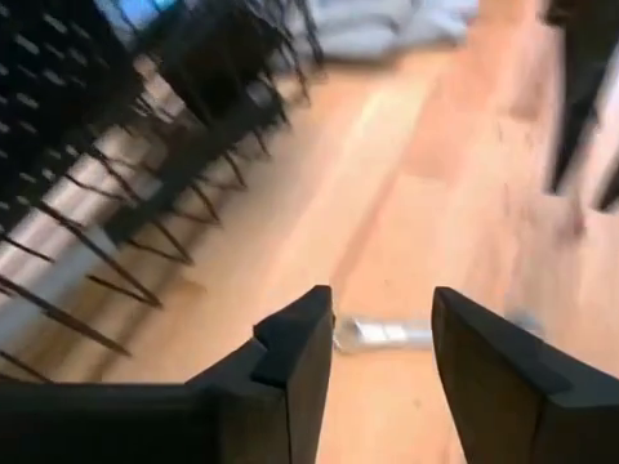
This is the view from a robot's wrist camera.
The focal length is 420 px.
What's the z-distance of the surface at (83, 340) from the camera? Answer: Looks like 284 millimeters.
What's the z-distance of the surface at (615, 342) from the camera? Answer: Looks like 223 millimeters.
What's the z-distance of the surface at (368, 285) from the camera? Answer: Looks like 270 millimeters.
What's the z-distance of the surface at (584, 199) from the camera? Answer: Looks like 277 millimeters.
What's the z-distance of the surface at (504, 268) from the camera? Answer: Looks like 259 millimeters.
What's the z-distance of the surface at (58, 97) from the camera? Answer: Looks like 322 millimeters.
